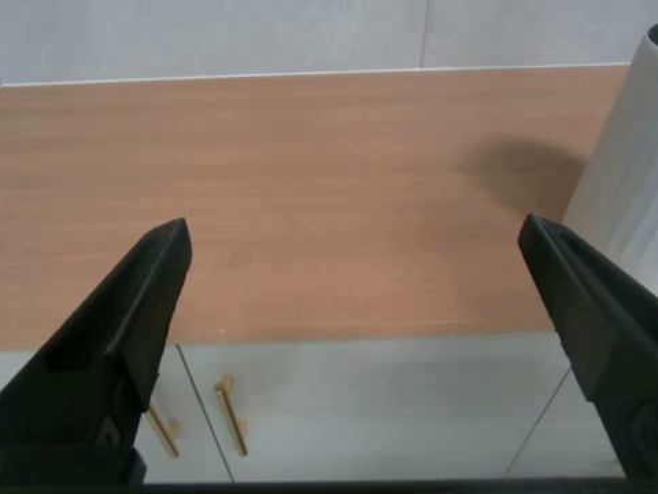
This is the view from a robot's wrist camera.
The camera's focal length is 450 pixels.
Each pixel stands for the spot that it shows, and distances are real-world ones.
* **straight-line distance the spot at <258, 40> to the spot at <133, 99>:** 24 cm
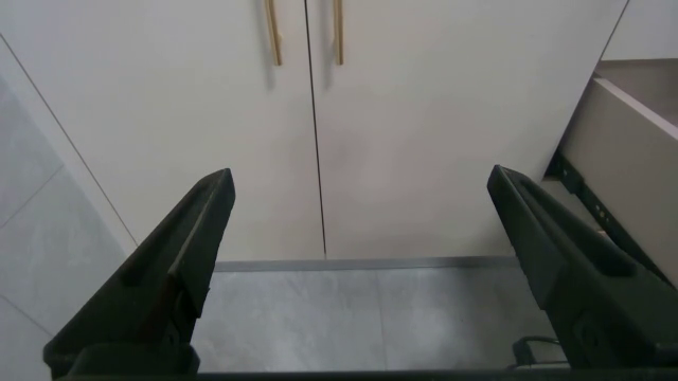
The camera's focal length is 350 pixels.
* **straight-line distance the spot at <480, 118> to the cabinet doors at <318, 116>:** 26 cm
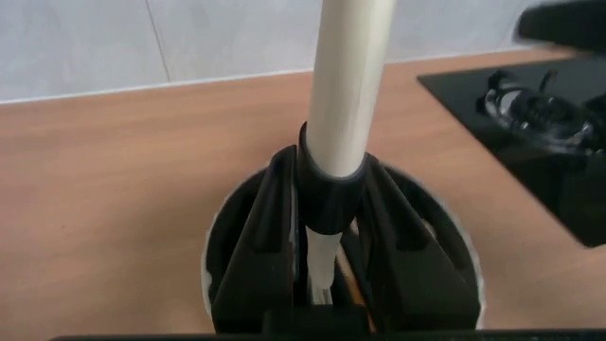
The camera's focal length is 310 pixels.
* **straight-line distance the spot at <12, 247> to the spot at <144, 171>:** 16 cm
